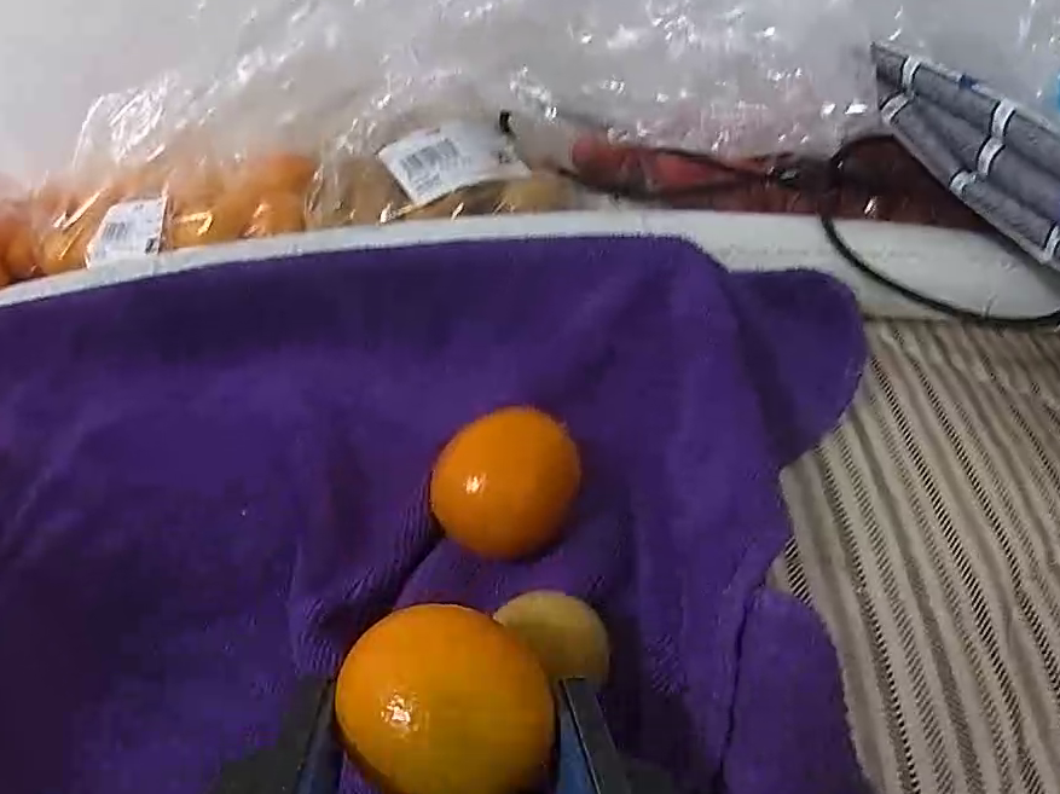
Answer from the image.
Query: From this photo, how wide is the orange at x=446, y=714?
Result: 0.034m
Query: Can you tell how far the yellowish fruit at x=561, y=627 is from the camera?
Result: 0.132m
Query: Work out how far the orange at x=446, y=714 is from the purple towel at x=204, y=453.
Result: 0.149m
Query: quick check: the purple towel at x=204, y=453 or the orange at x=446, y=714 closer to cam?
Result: The orange
